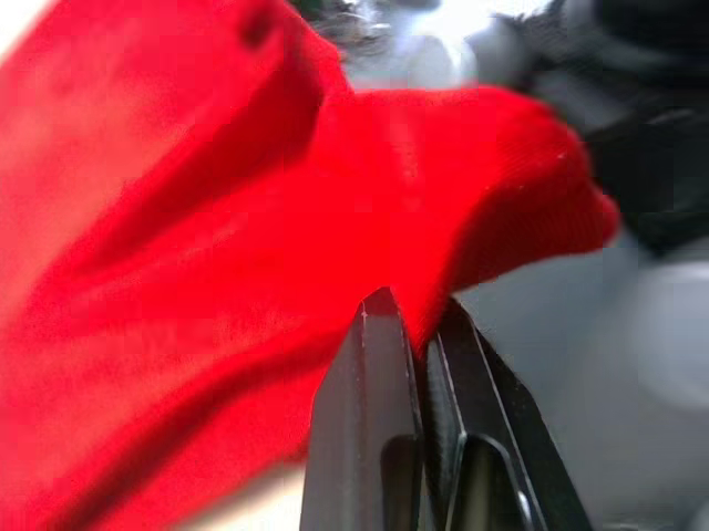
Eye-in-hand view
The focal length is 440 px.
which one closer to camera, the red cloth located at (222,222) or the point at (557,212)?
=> The point at (557,212).
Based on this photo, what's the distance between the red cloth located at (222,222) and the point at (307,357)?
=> Approx. 4.8 centimeters.
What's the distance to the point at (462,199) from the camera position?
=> Approx. 7.6 centimeters.
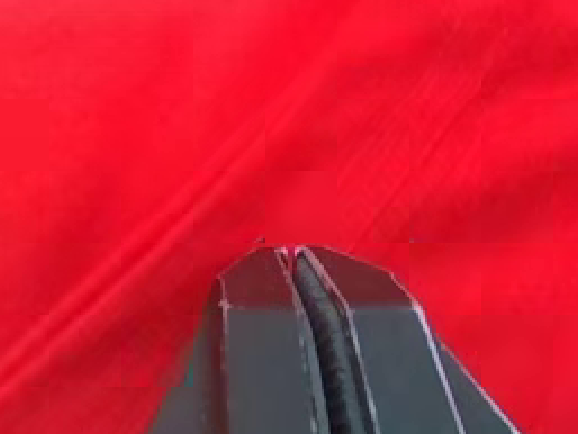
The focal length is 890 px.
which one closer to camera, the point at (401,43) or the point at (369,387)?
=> The point at (369,387).
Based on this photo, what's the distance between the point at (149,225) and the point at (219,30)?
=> Approx. 3.1 centimeters.
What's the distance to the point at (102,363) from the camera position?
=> Approx. 9.2 centimeters.
